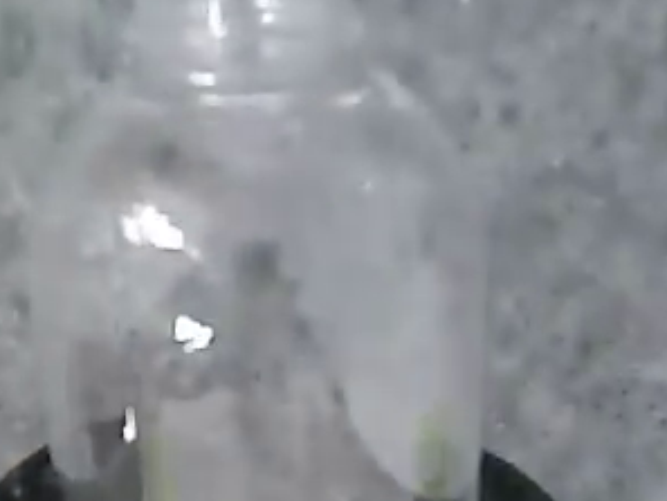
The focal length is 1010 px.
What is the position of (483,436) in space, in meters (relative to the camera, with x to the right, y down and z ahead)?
(0.019, 0.023, 0.124)

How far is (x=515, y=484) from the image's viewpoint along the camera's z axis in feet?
0.404

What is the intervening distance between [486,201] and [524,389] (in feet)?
0.083

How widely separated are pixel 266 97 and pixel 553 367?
51 mm

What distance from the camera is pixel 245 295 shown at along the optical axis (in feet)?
0.370

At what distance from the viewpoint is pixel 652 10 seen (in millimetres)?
113

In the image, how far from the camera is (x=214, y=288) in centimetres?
11.2

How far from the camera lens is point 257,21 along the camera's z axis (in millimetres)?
103

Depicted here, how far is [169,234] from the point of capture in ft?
0.360

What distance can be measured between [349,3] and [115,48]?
0.025 meters

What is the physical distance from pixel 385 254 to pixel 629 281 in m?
0.032

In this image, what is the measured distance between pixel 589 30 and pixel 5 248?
70 mm

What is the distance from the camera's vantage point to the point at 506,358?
0.406 feet

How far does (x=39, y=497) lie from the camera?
11.4 centimetres

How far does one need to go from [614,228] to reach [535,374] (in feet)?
0.067

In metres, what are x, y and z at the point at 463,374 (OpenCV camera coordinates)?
(0.016, 0.015, 0.121)

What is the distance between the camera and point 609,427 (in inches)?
5.12

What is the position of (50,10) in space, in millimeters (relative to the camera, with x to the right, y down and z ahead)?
(-30, -25, 108)
